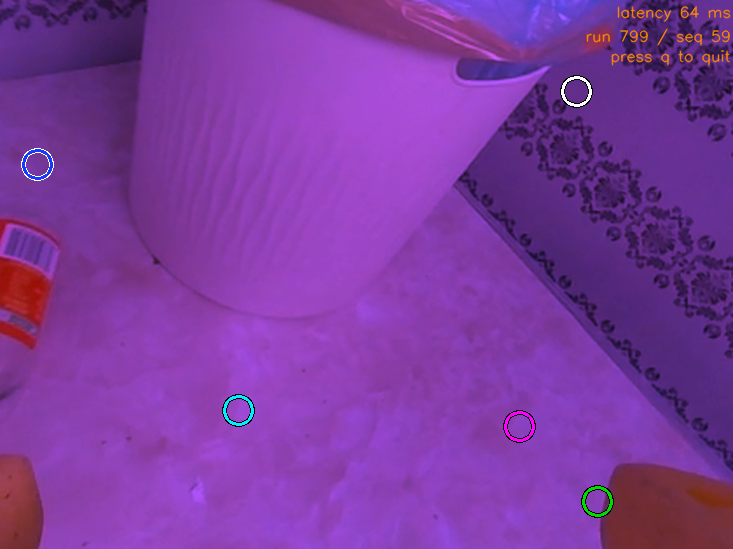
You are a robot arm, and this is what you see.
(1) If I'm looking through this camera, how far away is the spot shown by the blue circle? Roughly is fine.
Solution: 51 cm
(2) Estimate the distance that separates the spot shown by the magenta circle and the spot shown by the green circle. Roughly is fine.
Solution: 8 cm
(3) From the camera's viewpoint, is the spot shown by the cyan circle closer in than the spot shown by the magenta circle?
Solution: yes
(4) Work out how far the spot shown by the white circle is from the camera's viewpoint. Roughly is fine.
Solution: 64 cm
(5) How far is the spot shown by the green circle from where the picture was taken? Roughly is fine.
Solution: 53 cm
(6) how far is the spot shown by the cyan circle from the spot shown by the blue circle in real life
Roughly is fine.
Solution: 25 cm
